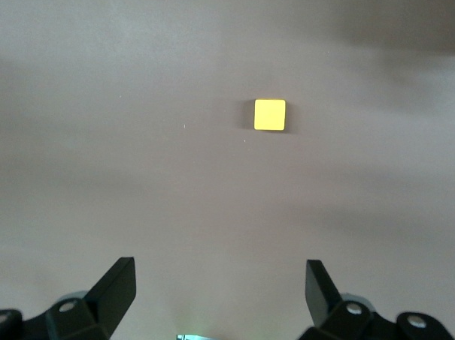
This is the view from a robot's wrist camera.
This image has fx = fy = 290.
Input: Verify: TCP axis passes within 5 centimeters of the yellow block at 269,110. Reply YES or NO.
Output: NO
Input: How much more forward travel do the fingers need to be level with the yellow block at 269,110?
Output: 12.8 inches
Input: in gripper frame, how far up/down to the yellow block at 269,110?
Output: 4.1 inches up
